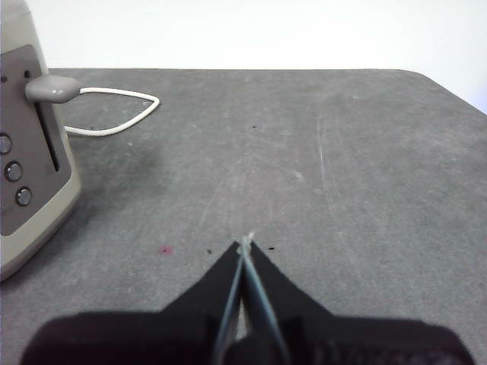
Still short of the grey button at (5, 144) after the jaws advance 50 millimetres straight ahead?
Yes
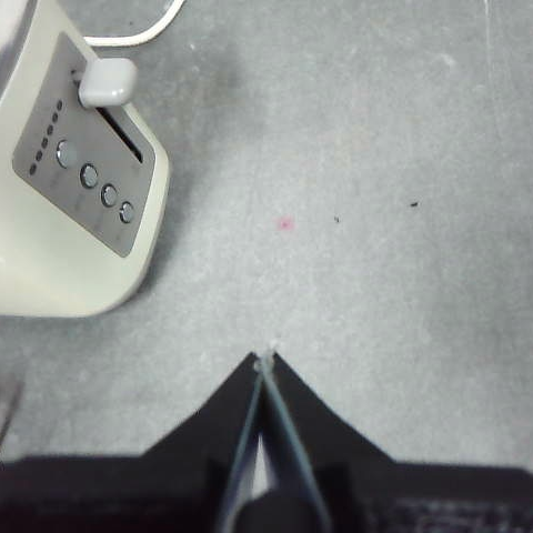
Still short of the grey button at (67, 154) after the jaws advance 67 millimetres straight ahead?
Yes
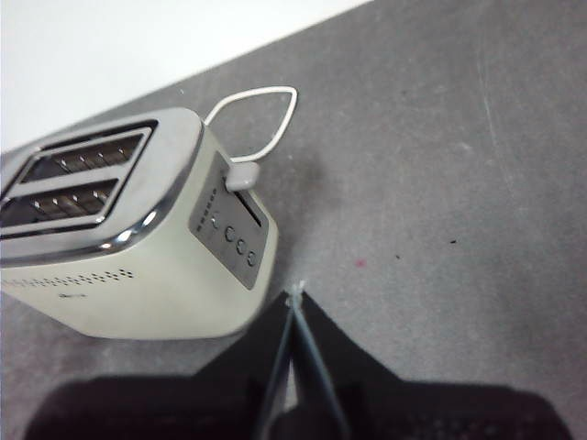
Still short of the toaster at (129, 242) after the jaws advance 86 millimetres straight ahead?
Yes
